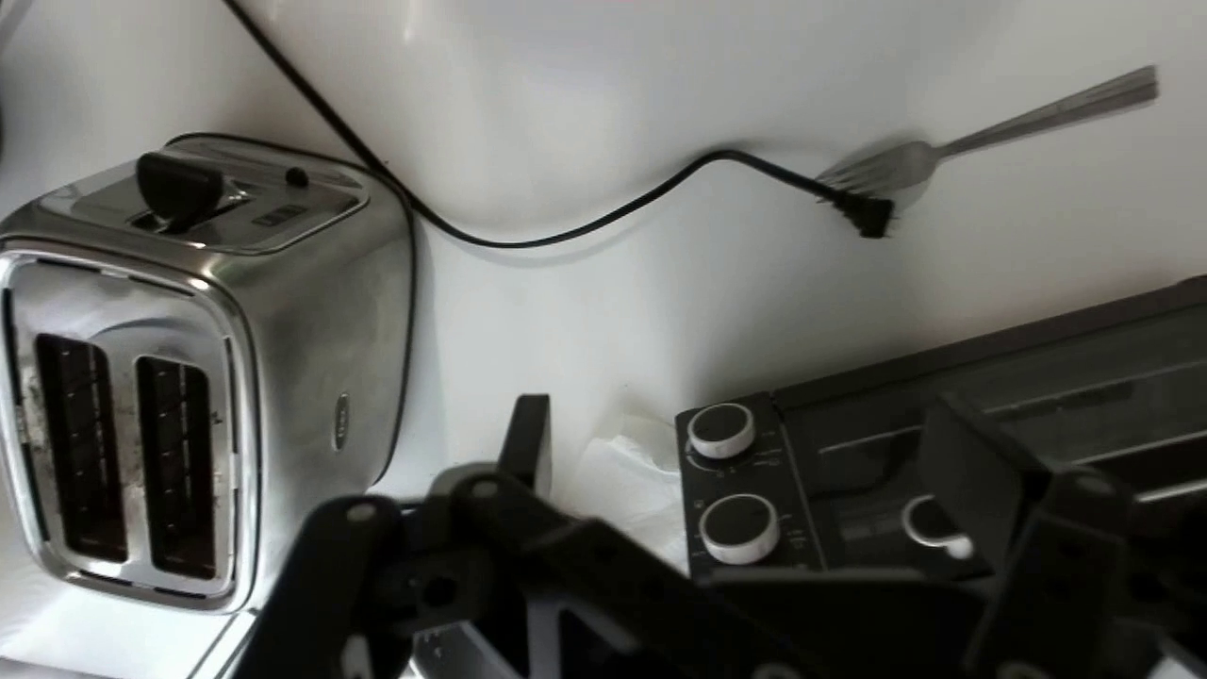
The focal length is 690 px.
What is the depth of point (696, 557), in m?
0.39
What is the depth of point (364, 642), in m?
0.09
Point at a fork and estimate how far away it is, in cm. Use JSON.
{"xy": [873, 175], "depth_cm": 44.5}
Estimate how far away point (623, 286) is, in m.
0.49
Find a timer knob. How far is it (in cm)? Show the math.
Pixel: (722, 422)
Opposite edges: (689, 439), (753, 423)
Size in the image = √((753 - 689)² + (439 - 423)²) = 66 px
Physical size ≈ 4.2 cm
Depth = focal length × physical size / size in the image = 690 × 4.2 / 66 = 43.9 cm
